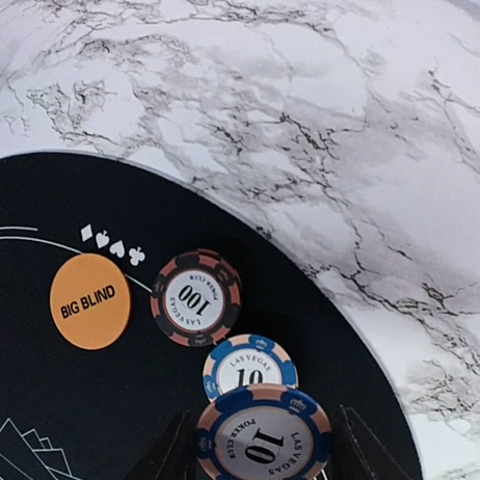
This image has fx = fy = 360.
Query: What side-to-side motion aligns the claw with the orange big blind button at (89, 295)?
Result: My estimate is 0.086 metres to the left.
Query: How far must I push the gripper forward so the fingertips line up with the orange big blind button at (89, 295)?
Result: Roughly 0.077 metres.
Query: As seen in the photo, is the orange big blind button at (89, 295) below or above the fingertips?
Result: The orange big blind button at (89, 295) appears above the fingertips in the photo.
